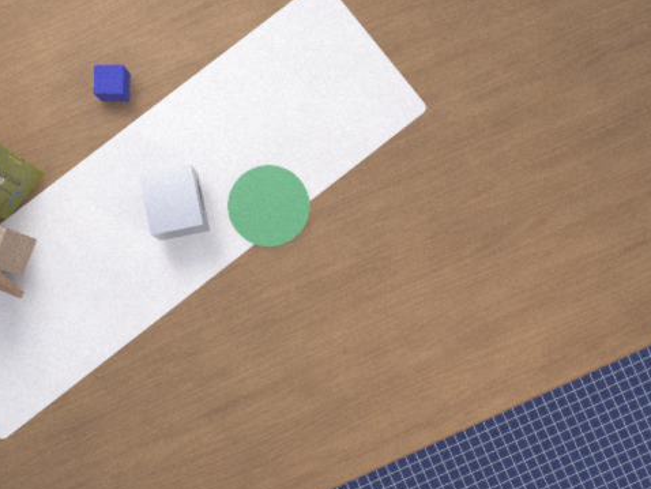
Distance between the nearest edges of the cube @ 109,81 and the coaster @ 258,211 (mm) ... 165
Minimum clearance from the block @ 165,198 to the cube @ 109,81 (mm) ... 104
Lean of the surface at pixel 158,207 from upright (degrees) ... 90
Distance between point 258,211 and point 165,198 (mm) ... 115
